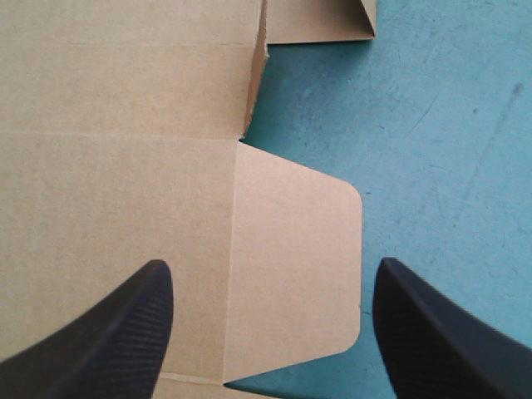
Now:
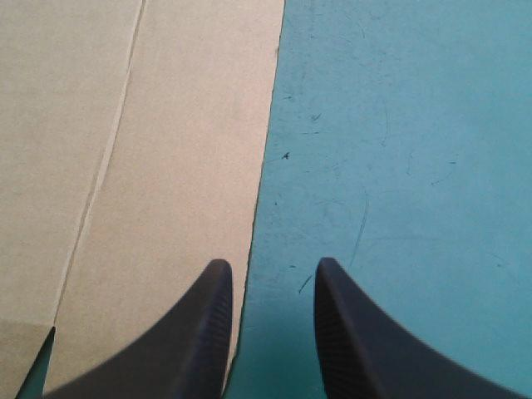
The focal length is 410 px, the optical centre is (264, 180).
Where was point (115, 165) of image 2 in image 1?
[253, 279]
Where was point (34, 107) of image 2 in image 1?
[208, 204]
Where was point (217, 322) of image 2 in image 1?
on the gripper
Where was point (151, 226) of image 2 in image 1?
[264, 343]
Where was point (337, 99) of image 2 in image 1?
[453, 297]
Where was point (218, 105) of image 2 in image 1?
[348, 260]
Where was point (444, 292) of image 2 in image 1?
out of view
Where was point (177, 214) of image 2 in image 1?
[286, 342]
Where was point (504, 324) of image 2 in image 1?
out of view
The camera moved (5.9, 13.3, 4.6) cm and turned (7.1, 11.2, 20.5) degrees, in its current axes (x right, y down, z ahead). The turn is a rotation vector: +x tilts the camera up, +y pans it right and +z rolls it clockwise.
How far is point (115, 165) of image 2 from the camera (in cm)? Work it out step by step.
In image 1: (253, 279)
Lens distortion: small
With the camera's turn undone = (253, 279) rotated by (-7.1, -11.2, -20.5) degrees = (218, 348)
Disparity in y = 348 - 165 = 183 px
Pixels from centre = 348 - 180 = 168 px
Depth = (focal length * move down - pixels from centre * move ahead) / disparity = (410 * 13.3 - 168 * 4.6) / 183 = (5453 - 772.8) / 183 = 4680.2 / 183 = 25.6 cm
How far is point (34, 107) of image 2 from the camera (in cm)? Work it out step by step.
In image 1: (208, 204)
Lens distortion: small
With the camera's turn undone = (208, 204) rotated by (-7.1, -11.2, -20.5) degrees = (145, 291)
Disparity in y = 291 - 107 = 184 px
Pixels from centre = 291 - 180 = 111 px
Depth = (focal length * move down - pixels from centre * move ahead) / disparity = (410 * 13.3 - 111 * 4.6) / 184 = (5453 - 510.6) / 184 = 4942.4 / 184 = 26.9 cm
